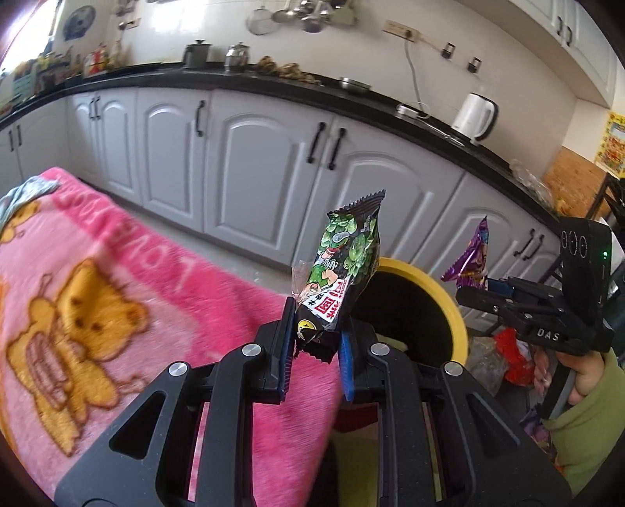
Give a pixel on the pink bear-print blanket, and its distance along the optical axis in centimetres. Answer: <116, 292>, 20cm
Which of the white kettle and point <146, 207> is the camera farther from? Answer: Point <146, 207>.
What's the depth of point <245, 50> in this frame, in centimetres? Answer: About 74cm.
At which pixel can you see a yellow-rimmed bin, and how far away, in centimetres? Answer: <429, 288>, 44cm
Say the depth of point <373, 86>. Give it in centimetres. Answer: About 92cm.
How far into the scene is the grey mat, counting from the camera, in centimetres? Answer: No grey mat in view.
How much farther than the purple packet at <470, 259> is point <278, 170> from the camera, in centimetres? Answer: About 55cm.
